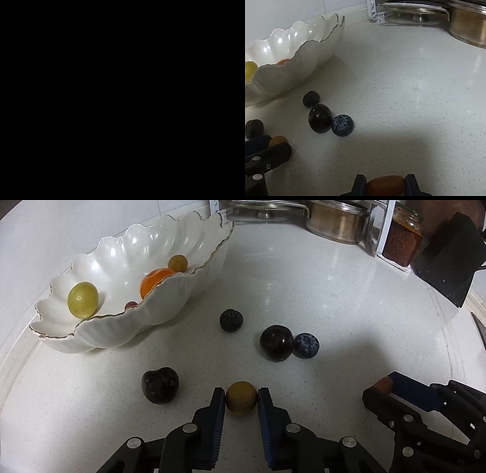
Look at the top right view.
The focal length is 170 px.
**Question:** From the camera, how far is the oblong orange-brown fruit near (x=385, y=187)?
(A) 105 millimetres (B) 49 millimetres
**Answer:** (A)

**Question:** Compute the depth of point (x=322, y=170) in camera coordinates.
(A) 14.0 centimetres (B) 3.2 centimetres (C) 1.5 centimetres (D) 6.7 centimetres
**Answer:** (A)

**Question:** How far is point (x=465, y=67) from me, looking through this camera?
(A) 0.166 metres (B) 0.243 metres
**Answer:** (B)

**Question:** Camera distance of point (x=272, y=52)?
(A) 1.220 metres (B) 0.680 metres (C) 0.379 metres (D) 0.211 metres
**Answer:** (C)

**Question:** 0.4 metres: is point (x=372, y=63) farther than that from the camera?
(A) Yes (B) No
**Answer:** (B)

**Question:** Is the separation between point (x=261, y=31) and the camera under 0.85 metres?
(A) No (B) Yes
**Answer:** (B)

